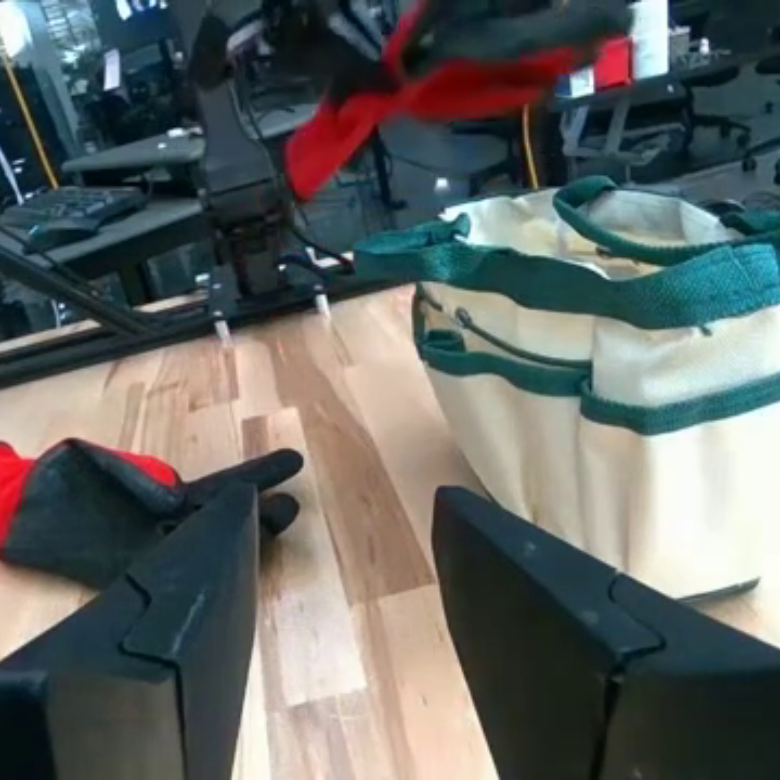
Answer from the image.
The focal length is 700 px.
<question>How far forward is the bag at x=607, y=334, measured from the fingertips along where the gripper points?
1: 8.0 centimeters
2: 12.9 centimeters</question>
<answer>2</answer>
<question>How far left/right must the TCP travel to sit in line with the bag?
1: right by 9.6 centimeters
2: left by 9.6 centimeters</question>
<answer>1</answer>
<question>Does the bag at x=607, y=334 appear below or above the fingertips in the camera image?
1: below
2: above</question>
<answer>2</answer>
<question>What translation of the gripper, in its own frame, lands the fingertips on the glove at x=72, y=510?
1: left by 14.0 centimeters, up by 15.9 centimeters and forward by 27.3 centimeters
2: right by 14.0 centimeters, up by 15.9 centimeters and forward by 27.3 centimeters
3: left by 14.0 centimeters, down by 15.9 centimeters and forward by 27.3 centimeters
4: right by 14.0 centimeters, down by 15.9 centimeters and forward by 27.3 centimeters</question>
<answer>3</answer>
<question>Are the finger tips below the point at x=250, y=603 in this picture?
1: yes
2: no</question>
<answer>2</answer>
